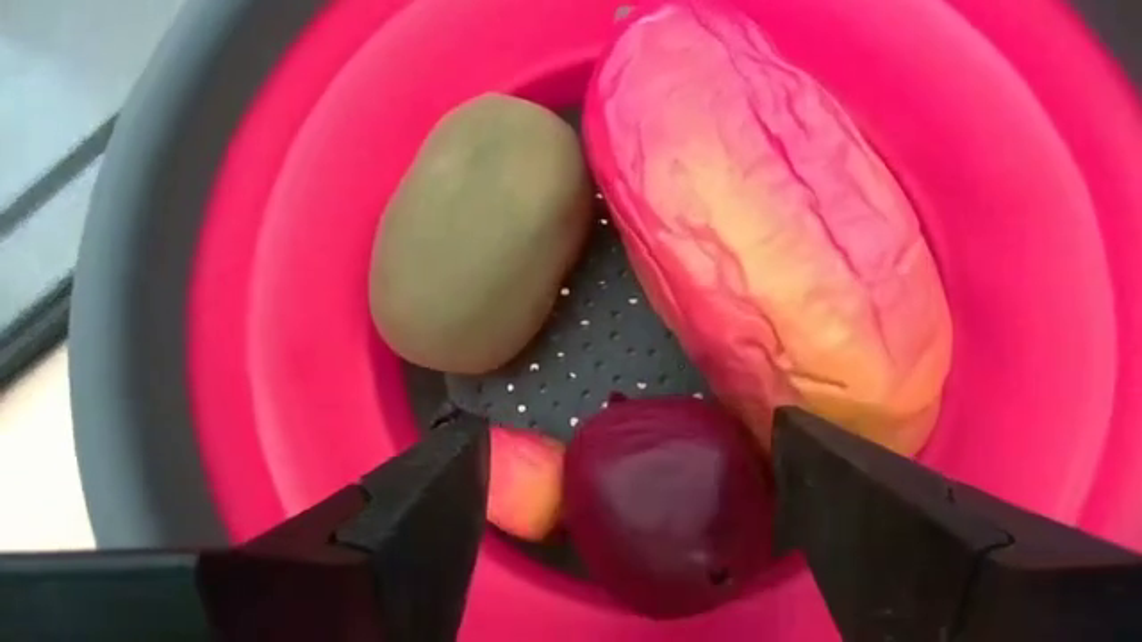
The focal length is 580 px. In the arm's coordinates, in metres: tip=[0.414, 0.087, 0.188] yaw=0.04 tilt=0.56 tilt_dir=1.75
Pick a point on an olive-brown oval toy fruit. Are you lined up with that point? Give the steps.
Olive-brown oval toy fruit: at (477, 232)
Going straight down, the gripper lands at: (628, 428)
Offset right in the image ≈ -0.032 m
Offset up in the image ≈ 0.042 m
Image right, in the arm's axes = (cos(yaw), sin(yaw)) = (cos(0.04), sin(0.04)) = (0.999, 0.040)
Image up, in the arm's axes = (-sin(yaw), cos(yaw)) = (-0.040, 0.999)
Move = offset right · image right + offset up · image up = -0.032 · (0.999, 0.040) + 0.042 · (-0.040, 0.999) = (-0.034, 0.041) m
Target = tip + move = (0.414, 0.087) + (-0.034, 0.041) = (0.380, 0.128) m
Distance to move = √((-0.034)² + 0.041²) = 0.053 m
Lined up (within 0.02 m)? 0.053 ≥ 0.02, so no
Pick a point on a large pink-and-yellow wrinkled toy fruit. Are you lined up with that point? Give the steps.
Large pink-and-yellow wrinkled toy fruit: at (768, 232)
Going straight down, the gripper lands at: (628, 428)
Offset right in the image ≈ 0.027 m
Offset up in the image ≈ 0.036 m
Image right, in the arm's axes = (cos(yaw), sin(yaw)) = (cos(0.04), sin(0.04)) = (0.999, 0.040)
Image up, in the arm's axes = (-sin(yaw), cos(yaw)) = (-0.040, 0.999)
Move = offset right · image right + offset up · image up = 0.027 · (0.999, 0.040) + 0.036 · (-0.040, 0.999) = (0.026, 0.037) m
Target = tip + move = (0.414, 0.087) + (0.026, 0.037) = (0.440, 0.124) m
Distance to move = √(0.026² + 0.037²) = 0.045 m
Lined up (within 0.02 m)? 0.045 ≥ 0.02, so no
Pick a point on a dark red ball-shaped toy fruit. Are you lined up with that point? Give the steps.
Dark red ball-shaped toy fruit: at (664, 500)
Going straight down, the gripper lands at: (628, 428)
Offset right in the image ≈ 0.007 m
Offset up in the image ≈ -0.014 m
Image right, in the arm's axes = (cos(yaw), sin(yaw)) = (cos(0.04), sin(0.04)) = (0.999, 0.040)
Image up, in the arm's axes = (-sin(yaw), cos(yaw)) = (-0.040, 0.999)
Move = offset right · image right + offset up · image up = 0.007 · (0.999, 0.040) + (-0.014) · (-0.040, 0.999) = (0.008, -0.014) m
Target = tip + move = (0.414, 0.087) + (0.008, -0.014) = (0.422, 0.073) m
Distance to move = √(0.008² + (-0.014)²) = 0.016 m
Lined up (within 0.02 m)? 0.016 < 0.02, so yes
